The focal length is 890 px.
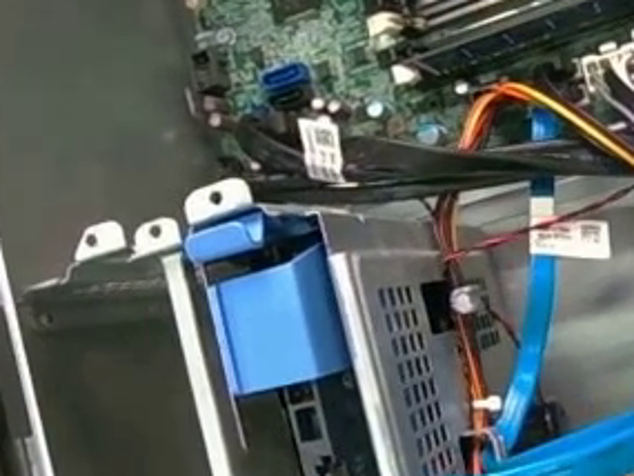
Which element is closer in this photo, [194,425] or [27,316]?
[27,316]

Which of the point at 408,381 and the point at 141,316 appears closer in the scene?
the point at 408,381

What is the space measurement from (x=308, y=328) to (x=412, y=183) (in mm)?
87

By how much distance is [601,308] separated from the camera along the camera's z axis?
0.321 meters

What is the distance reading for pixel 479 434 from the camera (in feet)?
0.831

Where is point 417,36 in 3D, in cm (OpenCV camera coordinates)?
(3.7, -7.4, 32.8)

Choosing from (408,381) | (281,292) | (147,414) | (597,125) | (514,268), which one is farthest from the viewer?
(514,268)

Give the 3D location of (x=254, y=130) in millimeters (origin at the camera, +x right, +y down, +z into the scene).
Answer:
(-20, -35, 300)

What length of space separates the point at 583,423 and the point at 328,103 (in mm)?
156

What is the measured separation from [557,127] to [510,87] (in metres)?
0.021

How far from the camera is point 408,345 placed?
0.230 meters

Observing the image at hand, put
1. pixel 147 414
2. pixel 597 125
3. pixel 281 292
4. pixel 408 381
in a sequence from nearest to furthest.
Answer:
pixel 281 292 → pixel 408 381 → pixel 597 125 → pixel 147 414

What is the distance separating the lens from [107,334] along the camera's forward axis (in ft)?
0.925

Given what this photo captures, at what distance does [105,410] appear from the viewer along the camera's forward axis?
0.882 feet

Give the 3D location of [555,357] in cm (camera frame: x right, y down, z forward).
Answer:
(9.1, 4.6, 32.9)

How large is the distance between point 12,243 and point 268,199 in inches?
3.42

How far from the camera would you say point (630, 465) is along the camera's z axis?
0.156m

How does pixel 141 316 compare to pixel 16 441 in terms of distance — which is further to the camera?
pixel 141 316

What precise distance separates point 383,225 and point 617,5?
0.379 feet

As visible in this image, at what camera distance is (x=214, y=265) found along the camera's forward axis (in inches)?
8.30

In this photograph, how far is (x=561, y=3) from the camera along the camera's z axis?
30.4 centimetres

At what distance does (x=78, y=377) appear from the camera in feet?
0.869

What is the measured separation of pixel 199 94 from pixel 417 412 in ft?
0.616
